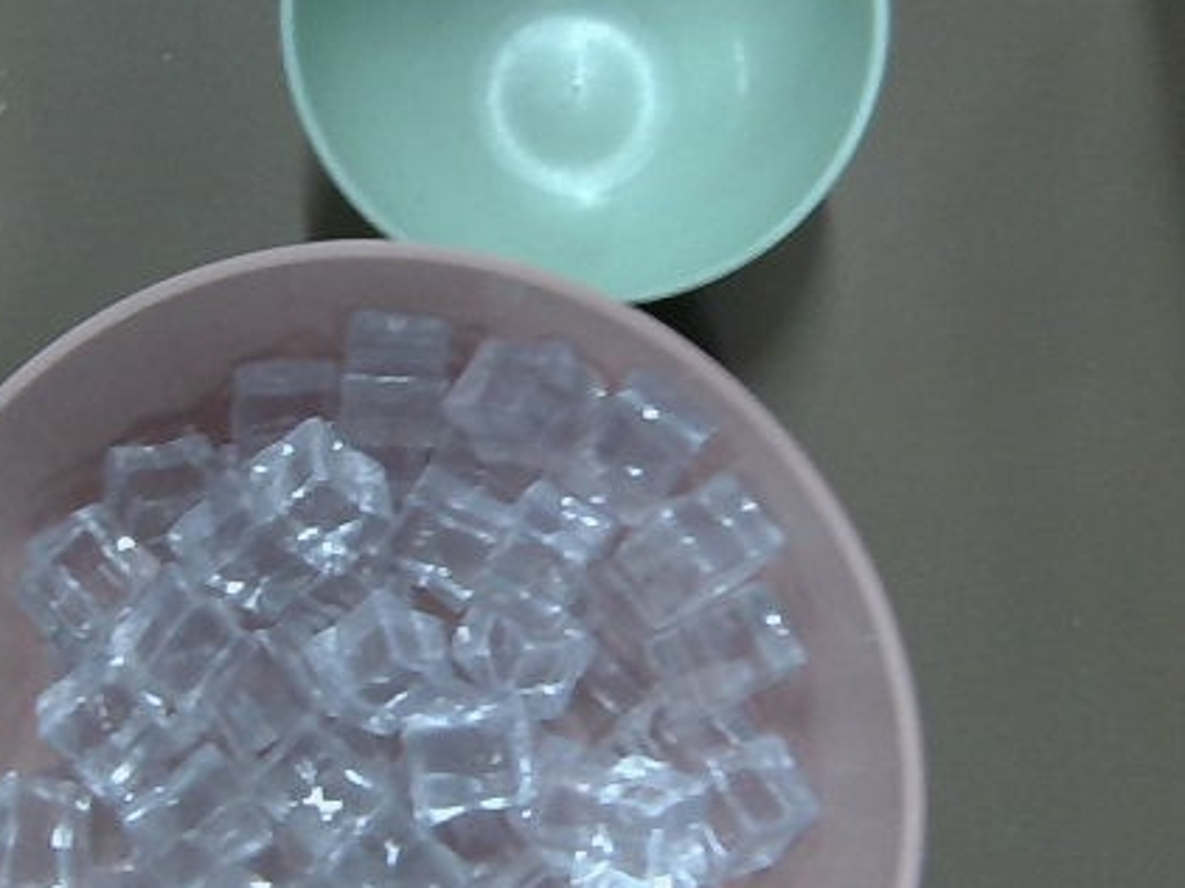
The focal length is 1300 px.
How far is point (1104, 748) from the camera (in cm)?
32.8
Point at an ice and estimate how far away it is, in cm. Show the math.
Pixel: (282, 392)
Endpoints: (231, 406), (335, 406)
Size in pixels = 335 - 231 = 104 px
True size ≈ 2.3 cm
Depth = focal length * true size / size in pixels = 1300 * 2.3 / 104 = 28.7 cm
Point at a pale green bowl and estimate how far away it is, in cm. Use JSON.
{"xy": [588, 4], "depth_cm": 34.3}
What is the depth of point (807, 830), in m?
0.271
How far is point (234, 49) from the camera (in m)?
0.349
